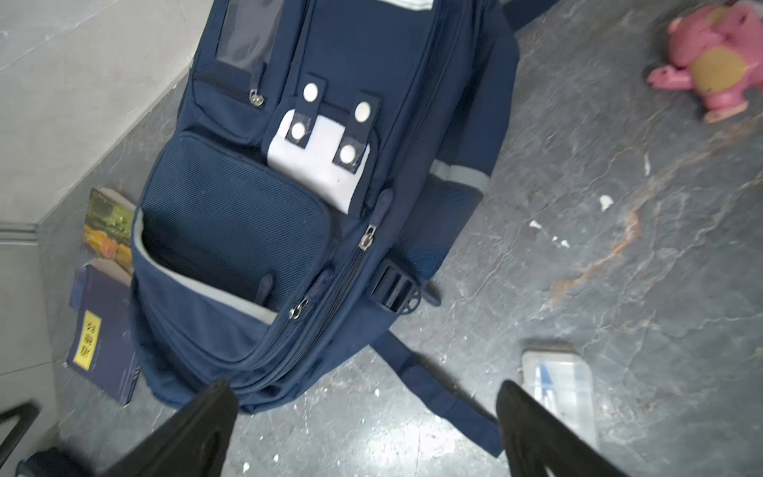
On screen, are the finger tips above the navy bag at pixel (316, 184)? No
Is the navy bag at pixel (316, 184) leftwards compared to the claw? Yes
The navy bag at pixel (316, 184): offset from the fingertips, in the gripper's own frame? 4.1 centimetres left, 2.1 centimetres up and 16.9 centimetres forward
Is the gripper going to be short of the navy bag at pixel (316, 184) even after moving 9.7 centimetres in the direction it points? Yes
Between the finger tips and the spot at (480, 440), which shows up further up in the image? The finger tips
